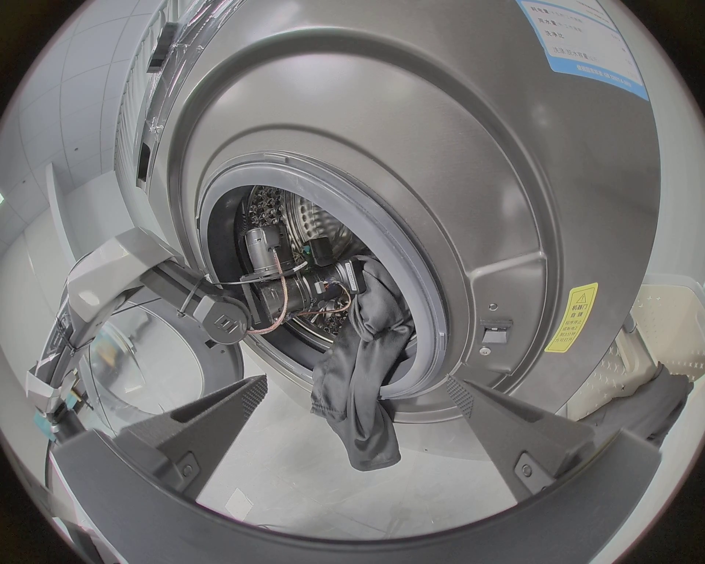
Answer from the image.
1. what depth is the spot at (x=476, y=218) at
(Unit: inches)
3.1 inches
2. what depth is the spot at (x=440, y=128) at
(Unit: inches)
2.4 inches
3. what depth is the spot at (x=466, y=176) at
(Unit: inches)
2.7 inches
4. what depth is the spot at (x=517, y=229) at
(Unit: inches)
2.7 inches
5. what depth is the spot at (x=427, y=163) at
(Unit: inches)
2.9 inches
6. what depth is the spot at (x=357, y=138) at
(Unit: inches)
3.2 inches
